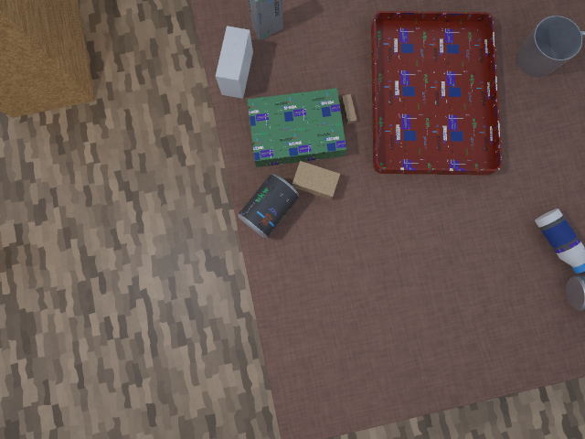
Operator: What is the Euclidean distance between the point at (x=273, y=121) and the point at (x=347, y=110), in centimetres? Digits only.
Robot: 16.3
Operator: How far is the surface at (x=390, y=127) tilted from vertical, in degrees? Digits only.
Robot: 90
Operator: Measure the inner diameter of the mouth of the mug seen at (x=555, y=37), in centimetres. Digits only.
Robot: 9.3
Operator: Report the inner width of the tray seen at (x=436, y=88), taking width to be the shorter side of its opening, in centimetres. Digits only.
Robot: 24.9
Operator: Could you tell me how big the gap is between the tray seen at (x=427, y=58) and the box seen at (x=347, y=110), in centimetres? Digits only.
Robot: 3.5
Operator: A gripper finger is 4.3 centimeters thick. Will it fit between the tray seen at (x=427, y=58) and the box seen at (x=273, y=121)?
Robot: yes
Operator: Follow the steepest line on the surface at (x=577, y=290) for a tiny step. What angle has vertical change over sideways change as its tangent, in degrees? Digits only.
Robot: 90
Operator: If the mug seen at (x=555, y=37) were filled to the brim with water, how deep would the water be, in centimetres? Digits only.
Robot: 8.0
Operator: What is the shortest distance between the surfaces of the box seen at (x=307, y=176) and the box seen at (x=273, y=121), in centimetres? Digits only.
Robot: 0.7
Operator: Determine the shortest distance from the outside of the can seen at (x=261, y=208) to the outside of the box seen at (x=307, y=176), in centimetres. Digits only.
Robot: 1.0
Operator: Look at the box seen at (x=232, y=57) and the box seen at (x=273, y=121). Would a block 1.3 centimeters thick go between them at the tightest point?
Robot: yes
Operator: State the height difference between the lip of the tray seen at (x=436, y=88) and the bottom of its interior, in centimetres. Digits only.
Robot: 2.9
